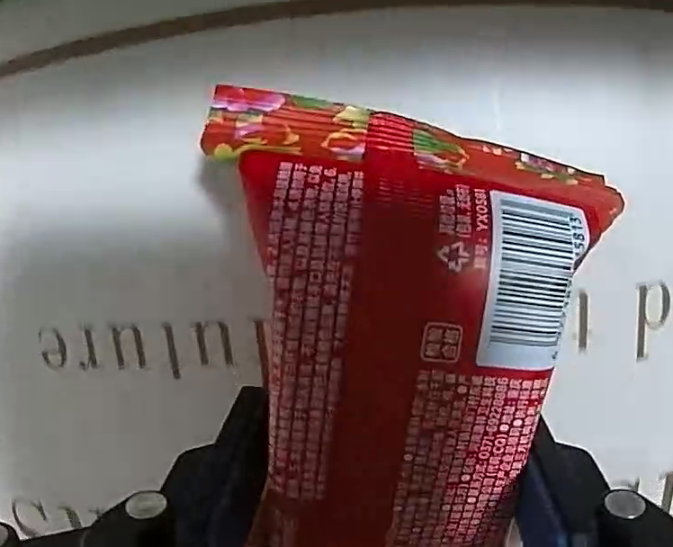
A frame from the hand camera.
Estimate the distance between the camera and the spot at pixel [428, 185]. -> ~86 millimetres
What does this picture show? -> A red packet with a floral top edge, printed text and a barcode is held between dark gripper fingers above a white surface with lettering on it.
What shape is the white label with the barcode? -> The barcode label is rectangular.
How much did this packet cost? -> Can't tell from the photo.
